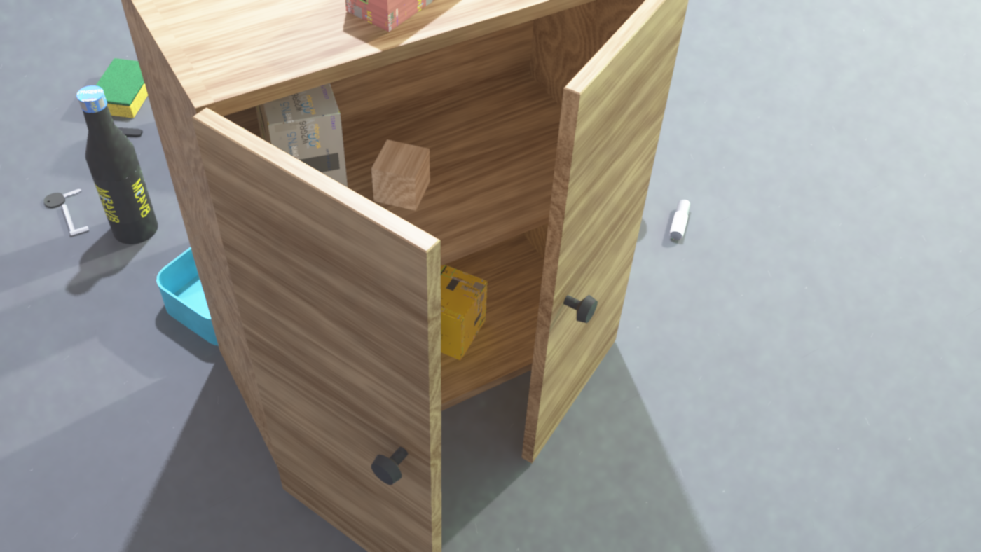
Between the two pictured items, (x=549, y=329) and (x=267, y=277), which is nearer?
(x=267, y=277)

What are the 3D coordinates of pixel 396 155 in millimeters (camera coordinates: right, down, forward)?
(-95, -121, 992)

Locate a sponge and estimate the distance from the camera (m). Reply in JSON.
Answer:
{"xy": [123, 87], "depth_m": 1.500}

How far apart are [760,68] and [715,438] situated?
74.4 cm

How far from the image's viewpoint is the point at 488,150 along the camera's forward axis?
42.14 inches

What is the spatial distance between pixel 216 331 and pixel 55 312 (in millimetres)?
241

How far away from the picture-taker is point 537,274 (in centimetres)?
130.0

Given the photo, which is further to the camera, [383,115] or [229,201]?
[383,115]

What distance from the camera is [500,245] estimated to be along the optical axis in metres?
1.332

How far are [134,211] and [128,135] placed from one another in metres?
0.230

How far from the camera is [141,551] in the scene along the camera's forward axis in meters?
1.041

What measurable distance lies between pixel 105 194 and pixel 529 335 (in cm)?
57.1

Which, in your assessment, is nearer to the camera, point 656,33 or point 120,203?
point 656,33

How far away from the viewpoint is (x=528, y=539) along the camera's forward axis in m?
1.066

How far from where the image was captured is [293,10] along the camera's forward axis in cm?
78.5

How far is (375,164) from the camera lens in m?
0.983

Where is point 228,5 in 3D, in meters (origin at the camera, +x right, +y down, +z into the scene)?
(-0.209, -0.215, 0.786)

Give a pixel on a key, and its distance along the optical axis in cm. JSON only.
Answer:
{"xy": [58, 198], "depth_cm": 137.6}

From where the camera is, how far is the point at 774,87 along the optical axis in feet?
5.269
